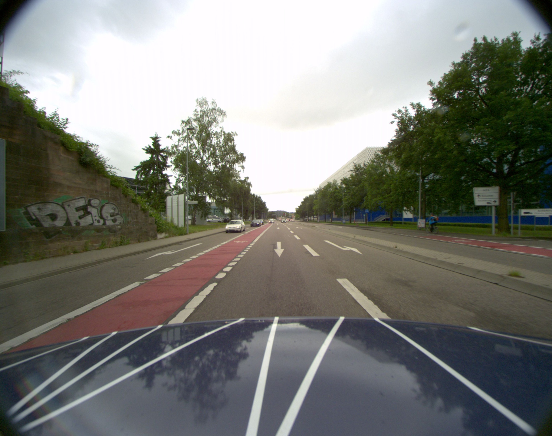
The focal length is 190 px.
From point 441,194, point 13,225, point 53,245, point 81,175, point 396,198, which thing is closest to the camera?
point 13,225

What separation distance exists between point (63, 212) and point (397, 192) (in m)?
34.4

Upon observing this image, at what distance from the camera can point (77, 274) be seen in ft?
20.4

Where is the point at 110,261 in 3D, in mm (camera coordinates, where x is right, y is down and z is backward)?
(-6559, 1638, -7647)

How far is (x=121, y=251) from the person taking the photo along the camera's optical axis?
9.57 meters

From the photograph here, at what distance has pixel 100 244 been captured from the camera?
9449mm

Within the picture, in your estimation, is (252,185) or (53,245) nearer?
(53,245)

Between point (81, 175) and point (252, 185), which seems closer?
point (81, 175)

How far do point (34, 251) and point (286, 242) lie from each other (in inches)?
452

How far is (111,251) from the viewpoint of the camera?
31.1 ft

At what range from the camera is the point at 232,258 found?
26.7 ft

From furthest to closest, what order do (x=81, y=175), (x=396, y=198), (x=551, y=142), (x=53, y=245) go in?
1. (x=396, y=198)
2. (x=551, y=142)
3. (x=81, y=175)
4. (x=53, y=245)

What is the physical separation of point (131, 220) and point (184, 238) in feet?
14.8

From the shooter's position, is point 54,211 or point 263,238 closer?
point 54,211

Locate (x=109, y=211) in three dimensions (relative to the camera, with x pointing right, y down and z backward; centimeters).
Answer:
(-871, -47, -1005)

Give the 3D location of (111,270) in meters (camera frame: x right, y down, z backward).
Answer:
(-5.66, 1.73, -6.61)

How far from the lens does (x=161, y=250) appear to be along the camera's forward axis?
10.9 m

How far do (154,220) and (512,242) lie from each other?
78.9 ft

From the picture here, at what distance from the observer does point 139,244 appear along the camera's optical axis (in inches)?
467

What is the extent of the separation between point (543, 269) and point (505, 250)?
15.7ft

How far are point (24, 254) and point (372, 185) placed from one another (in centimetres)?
4296

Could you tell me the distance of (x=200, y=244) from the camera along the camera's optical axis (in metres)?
13.2

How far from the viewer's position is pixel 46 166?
732cm
